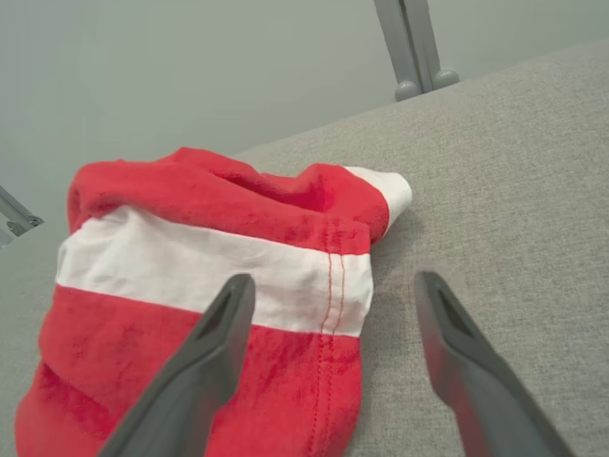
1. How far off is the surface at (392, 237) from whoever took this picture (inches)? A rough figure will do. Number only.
9
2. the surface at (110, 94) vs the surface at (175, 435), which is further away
surface at (110, 94)
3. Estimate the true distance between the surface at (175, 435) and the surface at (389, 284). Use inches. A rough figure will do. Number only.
6
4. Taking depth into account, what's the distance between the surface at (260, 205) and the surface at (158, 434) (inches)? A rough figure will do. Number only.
4
